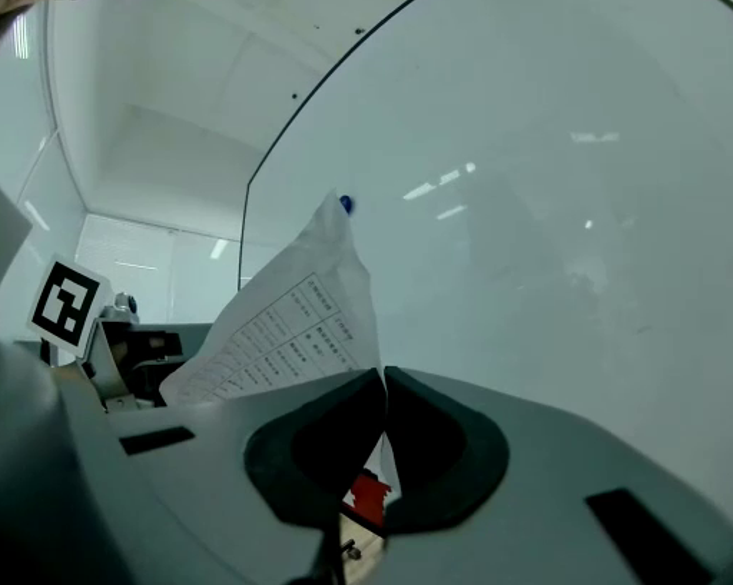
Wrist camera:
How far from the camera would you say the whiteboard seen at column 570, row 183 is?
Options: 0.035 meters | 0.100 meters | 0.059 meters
0.100 meters
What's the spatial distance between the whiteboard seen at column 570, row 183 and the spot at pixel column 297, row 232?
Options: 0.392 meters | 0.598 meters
0.392 meters
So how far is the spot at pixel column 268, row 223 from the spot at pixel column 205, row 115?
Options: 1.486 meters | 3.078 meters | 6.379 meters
3.078 meters
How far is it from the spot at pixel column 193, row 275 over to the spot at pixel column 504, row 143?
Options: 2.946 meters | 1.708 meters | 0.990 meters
2.946 meters
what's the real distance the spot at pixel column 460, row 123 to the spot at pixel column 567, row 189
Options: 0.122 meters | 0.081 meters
0.122 meters
